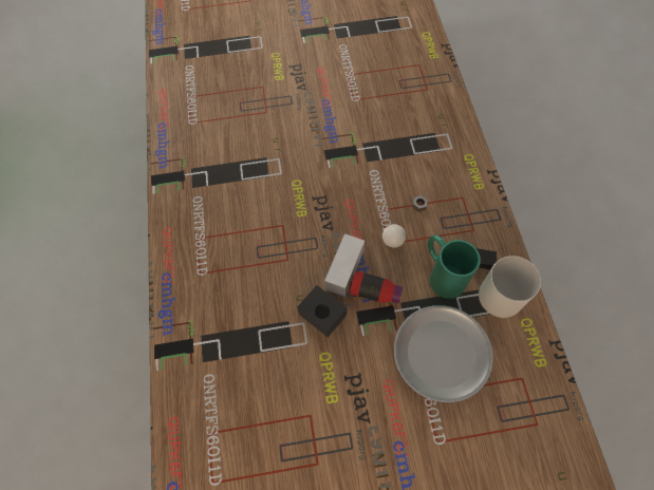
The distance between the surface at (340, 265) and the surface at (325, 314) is 0.089 m.
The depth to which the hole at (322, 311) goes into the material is 0.012 m.
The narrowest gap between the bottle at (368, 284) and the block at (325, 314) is 0.029 m.
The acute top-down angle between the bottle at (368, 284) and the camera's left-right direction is 17°.
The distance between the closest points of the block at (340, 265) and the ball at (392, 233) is 0.037 m.
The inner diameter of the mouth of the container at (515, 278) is 0.077 m.
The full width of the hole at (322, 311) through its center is 0.026 m.
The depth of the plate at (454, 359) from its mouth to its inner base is 0.012 m.
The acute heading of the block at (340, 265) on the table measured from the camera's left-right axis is 68°.
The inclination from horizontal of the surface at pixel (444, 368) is 0°.
